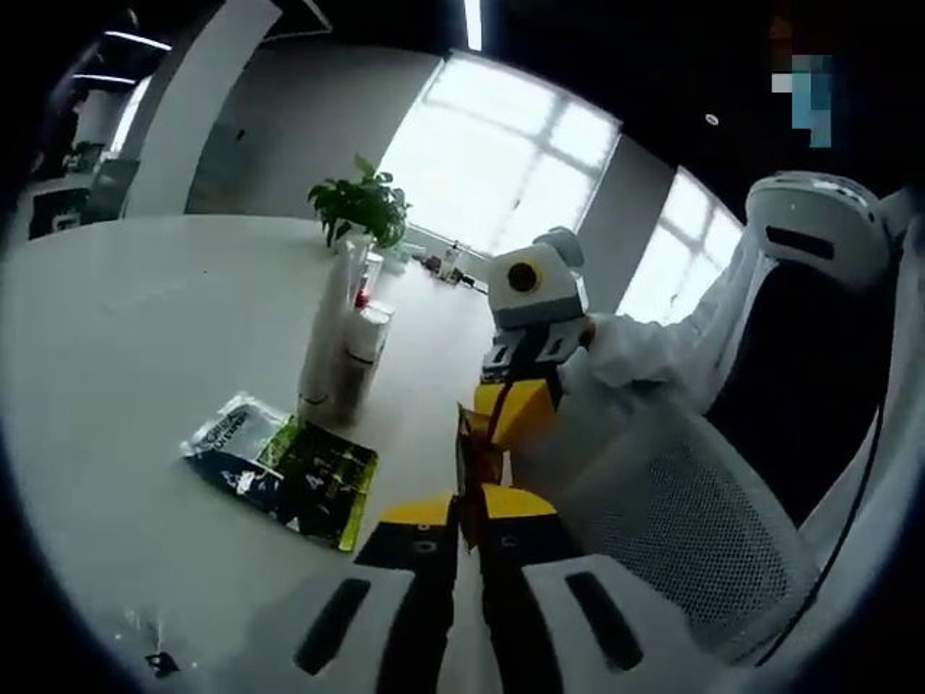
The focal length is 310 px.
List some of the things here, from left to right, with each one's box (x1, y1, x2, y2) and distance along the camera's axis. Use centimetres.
1. white plastic bottle: [296, 244, 354, 424], 24.6 cm
2. green potted plant: [308, 155, 410, 249], 92.1 cm

